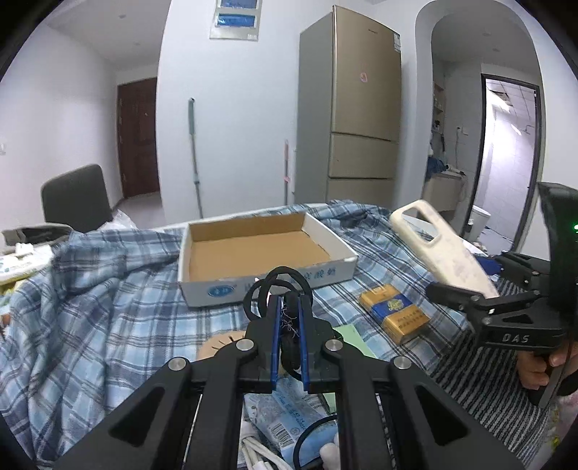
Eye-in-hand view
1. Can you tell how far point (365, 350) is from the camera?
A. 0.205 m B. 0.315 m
A.
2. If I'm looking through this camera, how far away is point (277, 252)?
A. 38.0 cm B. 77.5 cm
A.
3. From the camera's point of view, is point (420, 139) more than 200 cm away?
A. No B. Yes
A.
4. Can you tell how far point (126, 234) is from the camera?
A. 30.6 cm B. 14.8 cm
A.
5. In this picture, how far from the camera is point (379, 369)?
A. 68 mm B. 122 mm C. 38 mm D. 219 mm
A.
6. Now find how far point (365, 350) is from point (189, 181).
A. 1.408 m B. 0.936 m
A.
